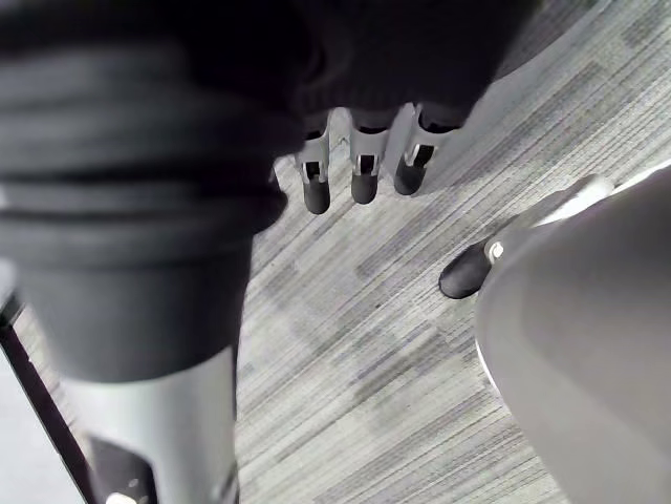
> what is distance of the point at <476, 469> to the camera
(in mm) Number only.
589
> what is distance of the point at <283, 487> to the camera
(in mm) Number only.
734
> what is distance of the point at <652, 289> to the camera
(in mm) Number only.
130
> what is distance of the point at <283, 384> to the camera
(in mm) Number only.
726
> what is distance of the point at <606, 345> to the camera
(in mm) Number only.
137
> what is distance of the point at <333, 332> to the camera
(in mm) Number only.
679
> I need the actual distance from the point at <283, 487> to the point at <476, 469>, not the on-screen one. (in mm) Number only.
428
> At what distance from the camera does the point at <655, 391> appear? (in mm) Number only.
122
